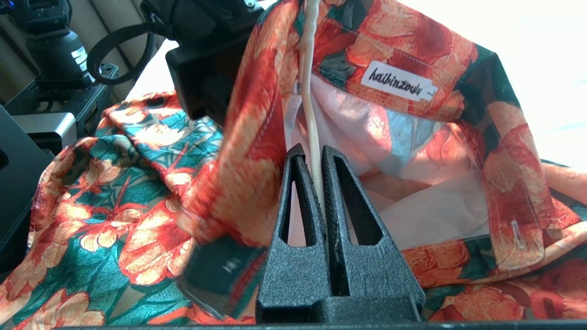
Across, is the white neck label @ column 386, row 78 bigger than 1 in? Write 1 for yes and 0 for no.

0

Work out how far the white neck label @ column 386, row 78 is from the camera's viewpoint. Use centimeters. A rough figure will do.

It's 17 cm away.

